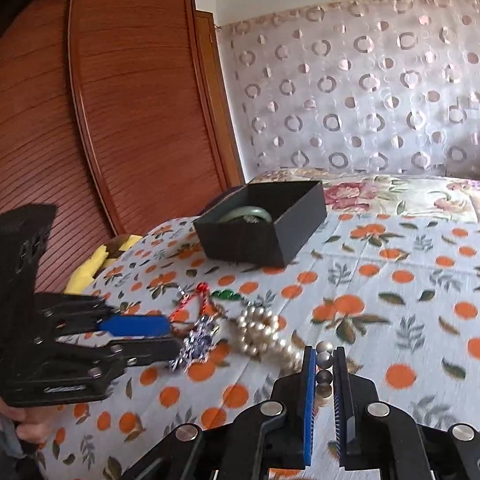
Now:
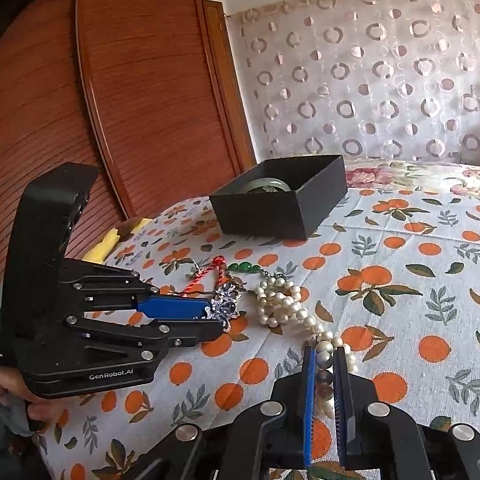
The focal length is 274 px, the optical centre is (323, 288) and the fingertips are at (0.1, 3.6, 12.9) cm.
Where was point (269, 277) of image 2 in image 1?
[249, 306]
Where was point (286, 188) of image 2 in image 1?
[267, 216]
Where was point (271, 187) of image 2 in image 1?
[251, 216]
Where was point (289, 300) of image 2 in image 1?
[267, 330]
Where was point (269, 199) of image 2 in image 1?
[249, 229]
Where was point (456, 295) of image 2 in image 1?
[425, 323]
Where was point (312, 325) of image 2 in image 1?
[289, 353]
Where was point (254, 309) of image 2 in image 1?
[235, 337]
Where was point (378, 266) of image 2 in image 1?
[352, 295]
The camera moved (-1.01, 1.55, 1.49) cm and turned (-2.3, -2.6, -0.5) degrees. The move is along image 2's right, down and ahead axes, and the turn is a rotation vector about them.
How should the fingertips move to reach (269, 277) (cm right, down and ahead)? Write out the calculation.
Match in image 1: (249, 306)
Lens distortion: small
Corrected for the turn = (249, 306) rotated by (2.3, 2.6, 0.5) degrees = (262, 294)
Disparity in y = 294 - 277 = 17 px
Pixels from centre = 294 - 288 = 6 px
Depth = (focal length * move down - pixels from centre * move ahead) / disparity = (274 * 1.55 - 6 * 1.49) / 17 = (424.7 - 8.94) / 17 = 415.76 / 17 = 24.5 cm
Right of the camera = (x - centre x) * depth / focal length = (269 - 323) * 24.5 / 274 = -4.8 cm
Down from the camera = (y - centre y) * depth / focal length = (277 - 288) * 24.5 / 274 = -1.0 cm
From the fingertips = (right, down, depth) - fingertips = (-4.8, -1.0, 24.5) - (0.1, 3.6, 12.9) = (-4.9, -4.6, 11.6) cm
Would closing now pinch that exact spot? no
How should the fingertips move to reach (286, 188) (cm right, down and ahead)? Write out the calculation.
Match in image 1: (267, 216)
Lens distortion: too large to triangulate
Depth ~ 29.3 cm
Right of the camera ~ -4.2 cm
Down from the camera ~ -11.4 cm
From the fingertips = (right, down, depth) - fingertips = (-4.2, -11.4, 29.3) - (0.1, 3.6, 12.9) = (-4.3, -15.0, 16.4) cm
Would closing now pinch that exact spot? no
